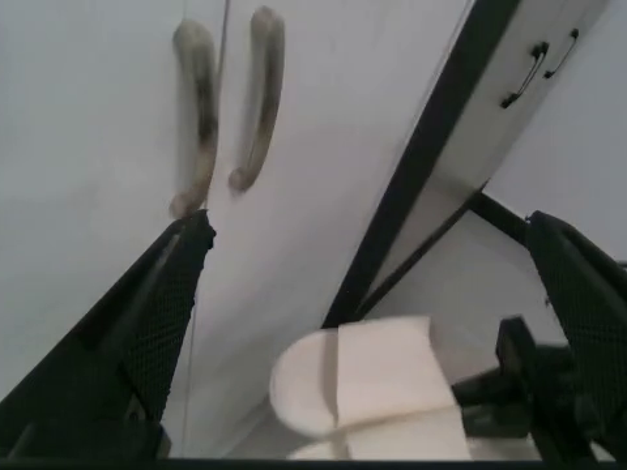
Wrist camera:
[request] Check whether the distance from the camera to the spot at 572,193 is below 23in. Reply YES or NO.
[reply] NO
[request] Is the spot at 9,345 out past 19in from the camera? Reply YES or NO.
[reply] NO
[request] Report the depth value at the spot at 158,140. Tell me briefly.
[reply] Looks like 8.8in.
[request] How far is the spot at 567,132 from where the picture was taken? Tell me briefly.
[reply] 38.3in.
[request] Can you tell how far the spot at 106,133 is from the camera? Answer in a sentence.
[reply] It's 7.8in away.
[request] Compare the spot at 76,116 with the spot at 515,169: which one is closer to the camera? Tell me briefly.
[reply] Looks like the spot at 76,116.
